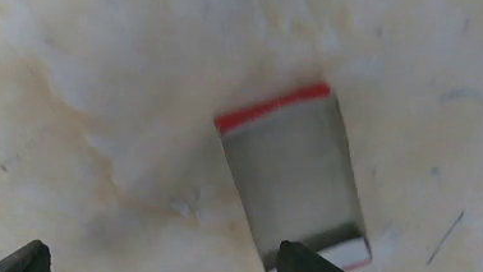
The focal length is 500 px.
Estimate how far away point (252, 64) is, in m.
0.154
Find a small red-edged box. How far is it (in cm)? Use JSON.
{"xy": [286, 142], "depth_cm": 16.6}
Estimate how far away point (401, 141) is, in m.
0.171
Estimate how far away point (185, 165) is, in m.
0.166
